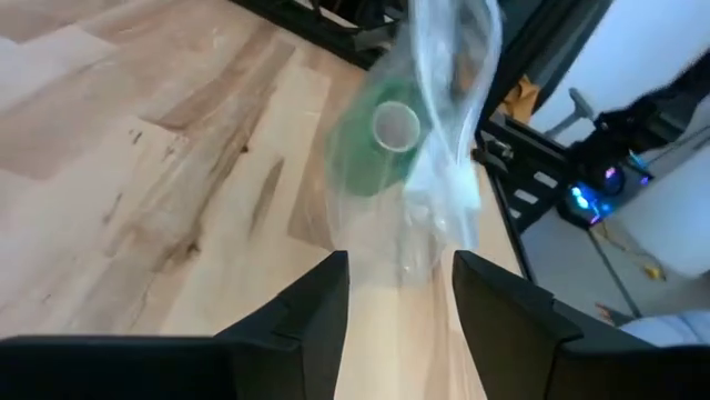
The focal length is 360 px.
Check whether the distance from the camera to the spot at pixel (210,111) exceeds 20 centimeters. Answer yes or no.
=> yes
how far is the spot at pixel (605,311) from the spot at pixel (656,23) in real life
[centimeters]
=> 176.5 centimeters
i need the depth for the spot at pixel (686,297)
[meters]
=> 2.383 meters
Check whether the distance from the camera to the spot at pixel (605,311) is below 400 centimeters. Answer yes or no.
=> yes
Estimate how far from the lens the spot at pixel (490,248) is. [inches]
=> 13.8 inches
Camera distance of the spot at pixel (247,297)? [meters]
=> 0.203 meters
